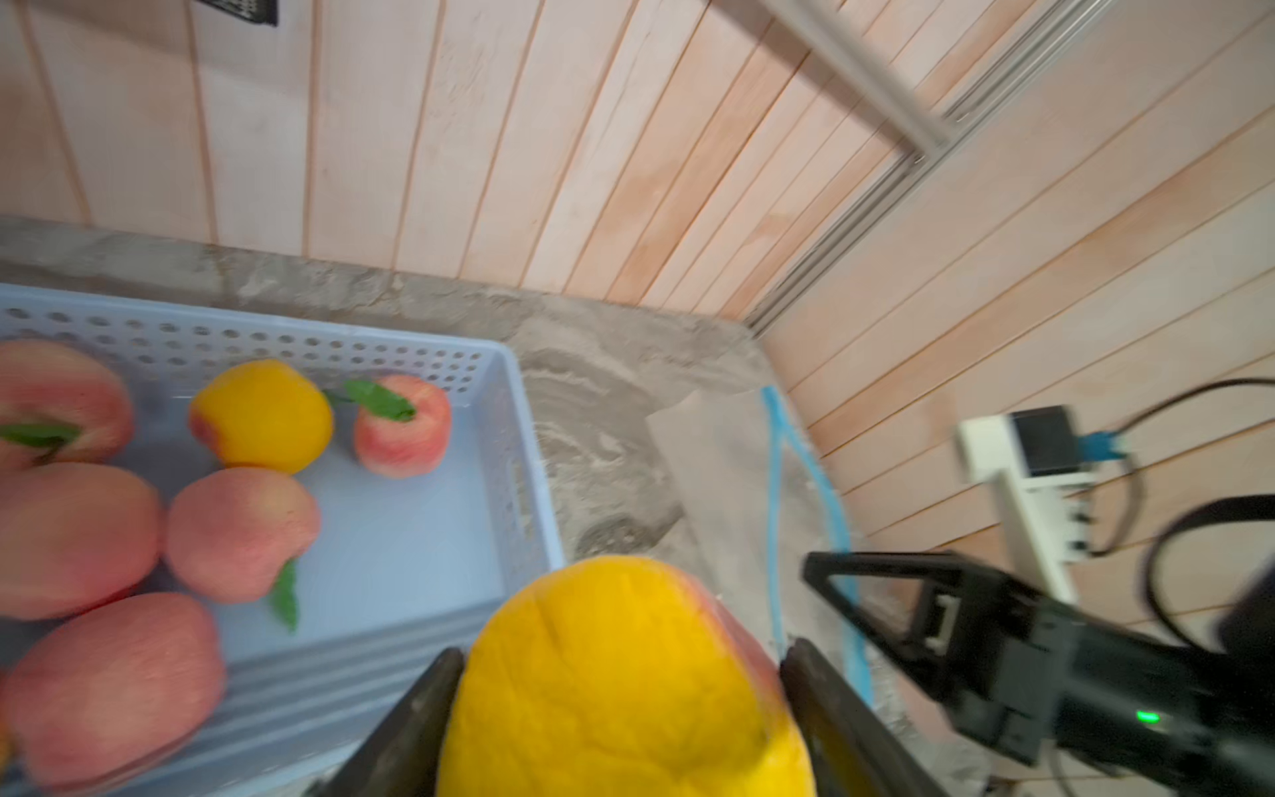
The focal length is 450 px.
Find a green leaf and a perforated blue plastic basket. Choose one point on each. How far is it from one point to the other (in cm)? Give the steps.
Green leaf: at (378, 400), depth ≈ 32.1 cm
Perforated blue plastic basket: at (427, 546), depth ≈ 35.1 cm
Offset across the image ≈ 10.9 cm
Depth offset = 35.1 - 32.1 = 3.0 cm
Distance = √(offset across the image² + depth offset²) = √(10.9² + 3.0²) = 11.3 cm
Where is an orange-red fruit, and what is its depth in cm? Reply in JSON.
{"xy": [113, 516], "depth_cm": 22.8}
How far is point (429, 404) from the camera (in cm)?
34.3
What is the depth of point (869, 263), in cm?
68.8
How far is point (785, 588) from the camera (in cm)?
53.3
